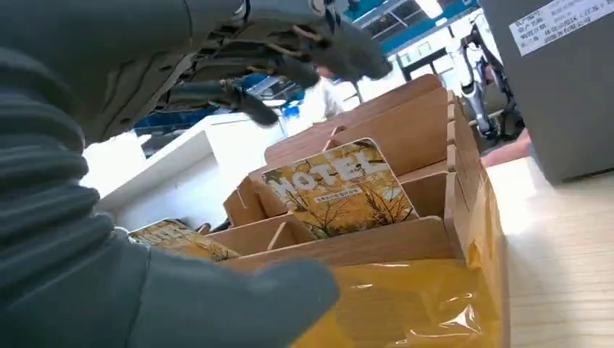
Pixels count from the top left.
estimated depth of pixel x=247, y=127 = 573 mm
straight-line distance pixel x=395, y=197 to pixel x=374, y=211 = 12 mm
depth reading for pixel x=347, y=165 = 117 mm
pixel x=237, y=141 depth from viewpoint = 554 mm
